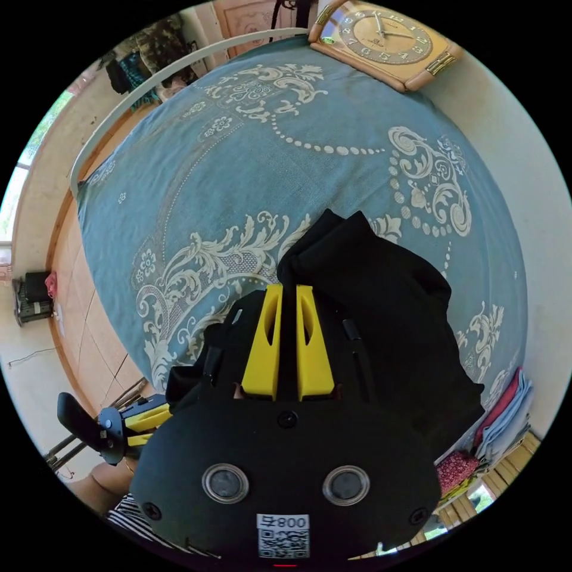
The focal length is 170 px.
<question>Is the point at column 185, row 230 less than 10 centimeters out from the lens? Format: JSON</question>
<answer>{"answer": false}</answer>
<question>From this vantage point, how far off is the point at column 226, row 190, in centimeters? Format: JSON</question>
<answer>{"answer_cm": 17.2}</answer>
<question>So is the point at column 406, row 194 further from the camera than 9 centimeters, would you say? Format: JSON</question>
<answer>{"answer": true}</answer>
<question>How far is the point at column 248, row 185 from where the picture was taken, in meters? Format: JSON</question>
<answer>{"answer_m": 0.171}</answer>
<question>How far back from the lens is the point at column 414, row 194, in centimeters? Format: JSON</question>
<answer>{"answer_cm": 16.7}</answer>
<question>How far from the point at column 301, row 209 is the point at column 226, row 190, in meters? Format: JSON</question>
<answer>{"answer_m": 0.093}</answer>
